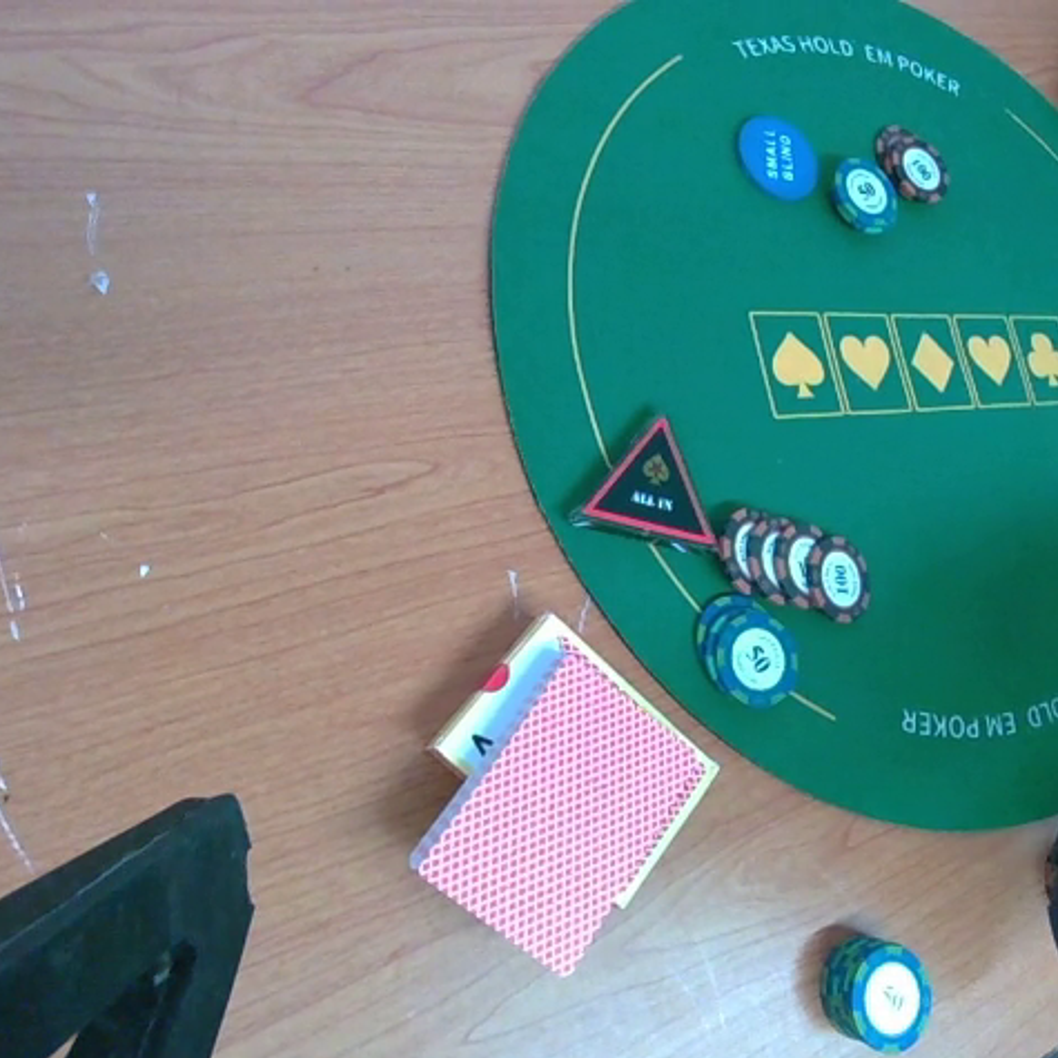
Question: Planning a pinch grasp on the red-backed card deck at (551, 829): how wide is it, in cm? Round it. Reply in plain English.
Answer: A grasp on the red-backed card deck at (551, 829) requires a jaw opening of about 9 centimetres.

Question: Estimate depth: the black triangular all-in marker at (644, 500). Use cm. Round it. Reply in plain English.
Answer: The distance from the camera to the black triangular all-in marker at (644, 500) is 37 centimetres.

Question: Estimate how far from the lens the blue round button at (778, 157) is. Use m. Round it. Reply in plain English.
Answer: Relative to the camera, the blue round button at (778, 157) sits at a depth of 0.45 metres.

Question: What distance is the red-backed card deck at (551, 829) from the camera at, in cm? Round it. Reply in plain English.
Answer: From the lens, the red-backed card deck at (551, 829) is about 30 centimetres away.

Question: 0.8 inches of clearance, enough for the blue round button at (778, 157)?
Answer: no

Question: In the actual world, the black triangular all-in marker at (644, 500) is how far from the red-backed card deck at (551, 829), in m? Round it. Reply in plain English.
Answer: The black triangular all-in marker at (644, 500) and the red-backed card deck at (551, 829) sit about 0.14 metres from each other.

